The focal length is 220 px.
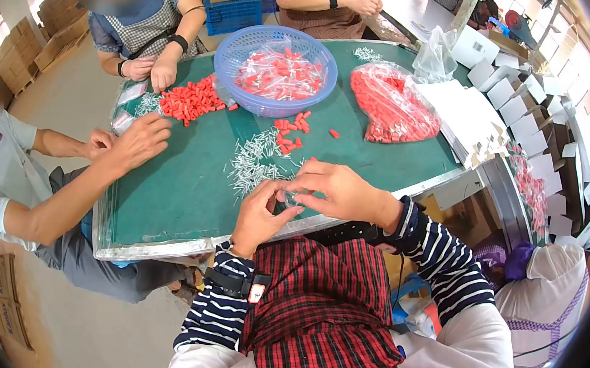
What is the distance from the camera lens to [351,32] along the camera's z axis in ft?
2.361

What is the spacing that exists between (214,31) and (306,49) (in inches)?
73.72

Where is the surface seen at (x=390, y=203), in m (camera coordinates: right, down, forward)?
(0.129, 0.028, 0.278)

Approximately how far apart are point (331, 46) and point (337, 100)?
29.9 centimetres

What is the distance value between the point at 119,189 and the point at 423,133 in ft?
2.459

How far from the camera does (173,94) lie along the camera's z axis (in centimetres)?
46.9

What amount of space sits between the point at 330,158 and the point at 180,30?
0.575 m

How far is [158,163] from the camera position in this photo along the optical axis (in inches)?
16.71

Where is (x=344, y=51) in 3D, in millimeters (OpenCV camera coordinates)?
(178, -452, 644)

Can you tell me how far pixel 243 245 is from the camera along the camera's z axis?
333 millimetres

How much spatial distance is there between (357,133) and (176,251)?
46.6 centimetres

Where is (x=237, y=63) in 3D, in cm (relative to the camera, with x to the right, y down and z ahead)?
(-14.6, -30.7, 48.8)

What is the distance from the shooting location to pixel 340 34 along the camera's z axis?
720 mm

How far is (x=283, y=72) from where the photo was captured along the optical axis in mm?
476

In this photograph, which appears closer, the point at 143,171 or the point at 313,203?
the point at 313,203

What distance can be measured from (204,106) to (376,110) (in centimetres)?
42.0

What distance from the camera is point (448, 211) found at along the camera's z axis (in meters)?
1.223

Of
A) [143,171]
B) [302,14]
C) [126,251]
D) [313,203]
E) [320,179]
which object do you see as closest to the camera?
[320,179]

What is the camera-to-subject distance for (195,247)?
36.6cm

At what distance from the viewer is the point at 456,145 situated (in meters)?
0.474

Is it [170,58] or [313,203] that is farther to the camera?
[170,58]

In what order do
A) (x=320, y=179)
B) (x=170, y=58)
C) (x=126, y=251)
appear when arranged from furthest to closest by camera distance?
(x=170, y=58), (x=126, y=251), (x=320, y=179)

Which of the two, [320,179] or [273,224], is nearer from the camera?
[320,179]
